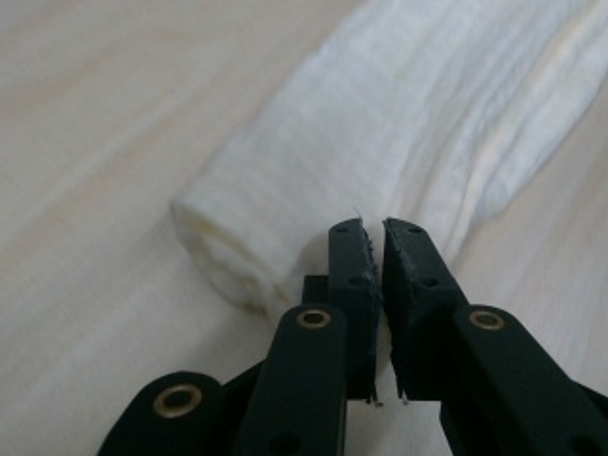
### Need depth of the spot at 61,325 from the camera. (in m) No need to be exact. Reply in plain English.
0.11 m.

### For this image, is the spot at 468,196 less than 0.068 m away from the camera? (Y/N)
N

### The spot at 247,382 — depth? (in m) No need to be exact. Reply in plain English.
The spot at 247,382 sits about 0.07 m away.

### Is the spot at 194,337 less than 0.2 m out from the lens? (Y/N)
Y

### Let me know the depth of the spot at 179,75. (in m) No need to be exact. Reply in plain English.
I'd say 0.15 m.

